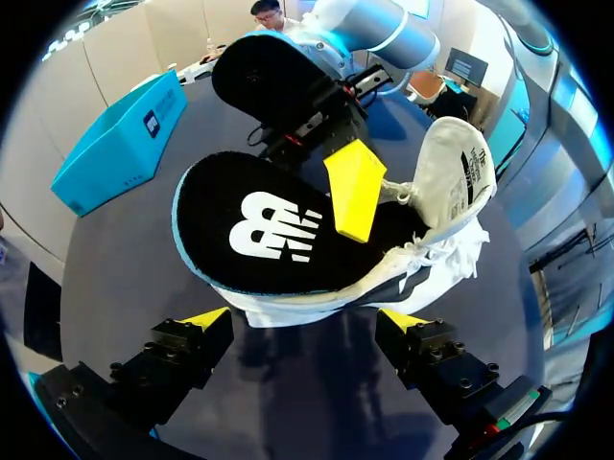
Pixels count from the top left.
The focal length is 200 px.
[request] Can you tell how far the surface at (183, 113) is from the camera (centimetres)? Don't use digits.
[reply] Forty-three centimetres.
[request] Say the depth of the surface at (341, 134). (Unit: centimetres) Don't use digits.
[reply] Ten centimetres.
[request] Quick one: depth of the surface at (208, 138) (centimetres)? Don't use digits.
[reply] Thirty-four centimetres.
